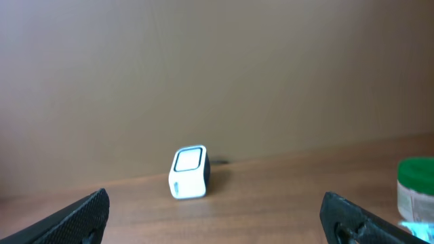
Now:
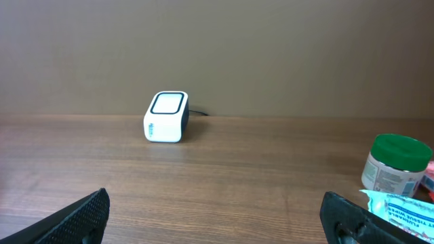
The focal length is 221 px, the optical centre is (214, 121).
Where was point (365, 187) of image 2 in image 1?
[404, 218]
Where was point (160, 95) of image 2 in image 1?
[180, 153]
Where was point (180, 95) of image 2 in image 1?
[198, 150]
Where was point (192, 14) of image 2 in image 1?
[198, 76]
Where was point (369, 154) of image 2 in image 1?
[398, 183]
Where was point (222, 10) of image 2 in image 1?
[223, 67]
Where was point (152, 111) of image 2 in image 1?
[175, 169]
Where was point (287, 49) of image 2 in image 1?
[290, 88]
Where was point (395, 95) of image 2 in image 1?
[412, 111]
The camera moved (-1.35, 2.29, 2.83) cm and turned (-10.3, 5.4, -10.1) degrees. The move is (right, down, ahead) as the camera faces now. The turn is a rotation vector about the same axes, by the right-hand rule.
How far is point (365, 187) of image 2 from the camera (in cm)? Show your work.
Match in image 1: (404, 218)
Lens distortion: small
With the camera's turn undone = (404, 218) rotated by (10.3, -5.4, 10.1) degrees = (346, 195)
Parallax in x = 346 - 365 = -19 px
Pixels from centre = 346 - 214 = 132 px
Depth = (focal length * move right - pixels from centre * move ahead) / parallax = (221 * (-1.35) - 132 * 2.83) / (-19) = (-298.35 - 373.56) / (-19) = -671.91 / (-19) = 35.4 cm
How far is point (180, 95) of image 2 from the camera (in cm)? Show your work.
Match in image 1: (198, 150)
Lens distortion: small
With the camera's turn undone = (198, 150) rotated by (10.3, -5.4, 10.1) degrees = (176, 105)
Parallax in y = 105 - 95 = 10 px
Pixels from centre = 105 - 121 = -16 px
Depth = (focal length * move down - pixels from centre * move ahead) / parallax = (221 * 2.29 - (-16) * 2.83) / 10 = (506.09 - (-45.28)) / 10 = 551.37 / 10 = 55.1 cm
